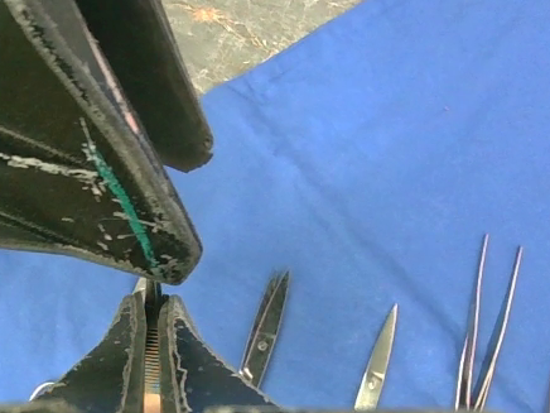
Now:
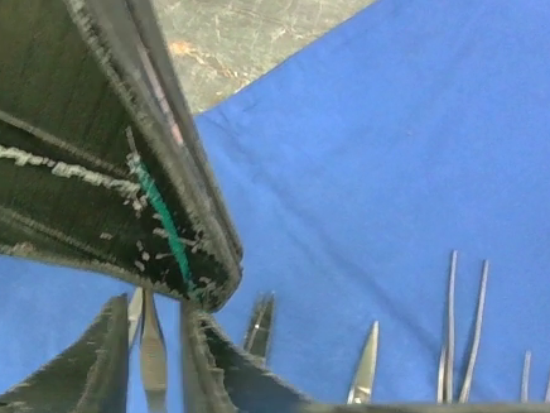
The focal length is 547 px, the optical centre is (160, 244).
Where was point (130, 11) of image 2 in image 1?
moved
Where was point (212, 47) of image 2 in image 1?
[241, 14]
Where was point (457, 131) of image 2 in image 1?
[498, 108]
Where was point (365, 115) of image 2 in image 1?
[399, 88]
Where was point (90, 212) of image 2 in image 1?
moved
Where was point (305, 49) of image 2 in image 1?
[340, 18]
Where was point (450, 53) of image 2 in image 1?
[498, 24]
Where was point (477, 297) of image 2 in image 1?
[508, 284]
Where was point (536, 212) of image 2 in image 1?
out of view
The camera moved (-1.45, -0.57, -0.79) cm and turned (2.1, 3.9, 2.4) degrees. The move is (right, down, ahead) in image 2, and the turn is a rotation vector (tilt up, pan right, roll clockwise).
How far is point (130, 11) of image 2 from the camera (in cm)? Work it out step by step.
Match in image 1: it moved, so can't triangulate
Estimated depth ≈ 9.4 cm
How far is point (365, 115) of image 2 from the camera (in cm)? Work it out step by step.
Match in image 1: (399, 88)
Lens distortion: small
Without the rotation = (399, 88) rotated by (-2.1, -3.9, -2.4) degrees = (348, 105)
Disparity in x = 348 - 365 = -17 px
Pixels from centre = 348 - 160 = 188 px
Depth = (focal length × move right - pixels from centre × move ahead) / disparity = (547 × (-1.45) - 188 × (-0.79)) / (-17) = (-793.15 - (-148.52)) / (-17) = -644.63 / (-17) = 37.9 cm
